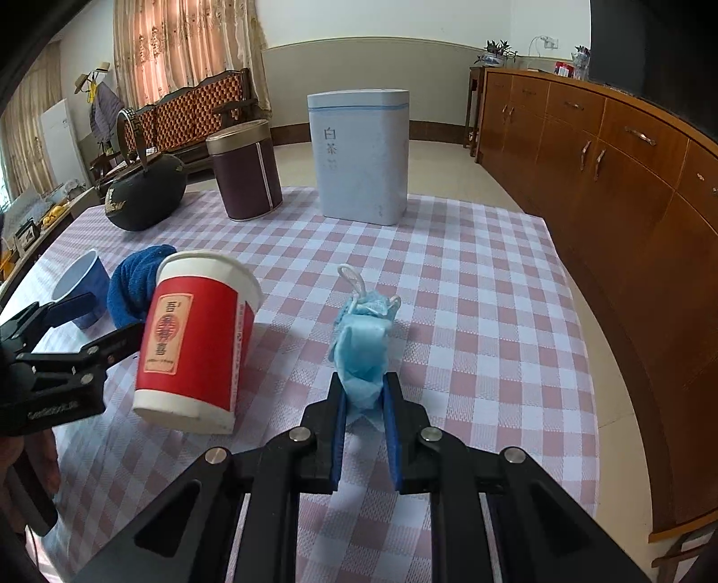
Relative to the camera, point (438, 128) sits at a depth of 196cm.
From the lens, point (499, 174) is about 140cm away.
As the crow flies, point (339, 180) to point (499, 174) is 163cm.
Point (339, 180) appears at a camera distance of 23cm.
